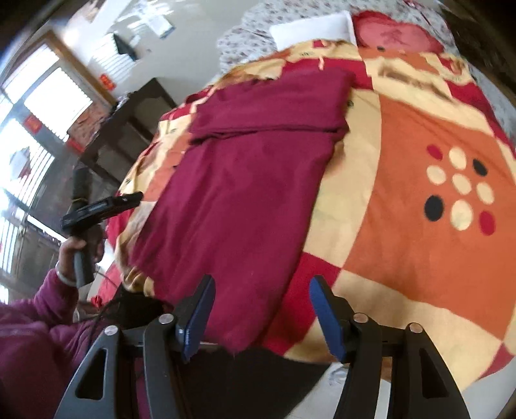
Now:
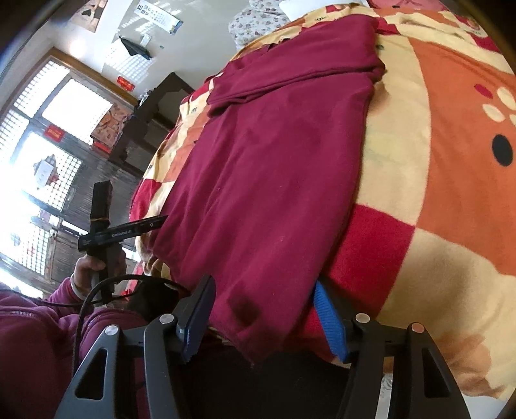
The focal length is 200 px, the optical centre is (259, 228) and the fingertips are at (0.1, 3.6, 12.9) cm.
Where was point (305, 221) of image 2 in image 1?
[266, 262]
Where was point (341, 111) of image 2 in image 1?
[301, 173]
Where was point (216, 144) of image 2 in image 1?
[195, 178]
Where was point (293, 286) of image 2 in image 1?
[260, 306]
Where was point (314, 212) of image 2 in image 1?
[273, 255]
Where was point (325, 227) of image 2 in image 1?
[279, 267]
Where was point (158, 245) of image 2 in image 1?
[143, 263]
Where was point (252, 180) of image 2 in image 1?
[227, 220]
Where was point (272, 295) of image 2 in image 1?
[245, 311]
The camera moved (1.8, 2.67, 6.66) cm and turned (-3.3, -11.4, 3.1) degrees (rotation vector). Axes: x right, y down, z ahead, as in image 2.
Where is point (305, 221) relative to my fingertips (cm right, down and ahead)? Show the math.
In image 1: (266, 262)
Lens distortion: small
Corrected for the turn = (266, 262) rotated by (3.3, 11.4, -3.1) degrees = (308, 249)
Disparity in y = 249 - 221 = 28 px
Pixels from centre = 249 - 228 = 21 px
Depth = (focal length · move down - pixels from centre · move ahead) / disparity = (200 · 2.67 - 21 · 6.66) / 28 = (534 - 139.86) / 28 = 394.14 / 28 = 14.1 cm
Right of the camera = (x - centre x) · depth / focal length = (305 - 259) · 14.1 / 200 = 3.2 cm
Down from the camera = (y - centre y) · depth / focal length = (221 - 228) · 14.1 / 200 = -0.5 cm
From the fingertips = (right, down, depth) - fingertips = (3.2, -0.5, 14.1) - (0.1, 3.6, 12.9) = (3.1, -4.1, 1.2) cm
Between the fingers? no
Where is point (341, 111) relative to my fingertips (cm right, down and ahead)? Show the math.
In image 1: (301, 173)
Lens distortion: too large to triangulate
Depth ≈ 16.2 cm
Right of the camera ≈ 8.1 cm
Down from the camera ≈ -11.7 cm
From the fingertips = (right, down, depth) - fingertips = (8.1, -11.7, 16.2) - (0.1, 3.6, 12.9) = (8.0, -15.3, 3.3) cm
Between the fingers? no
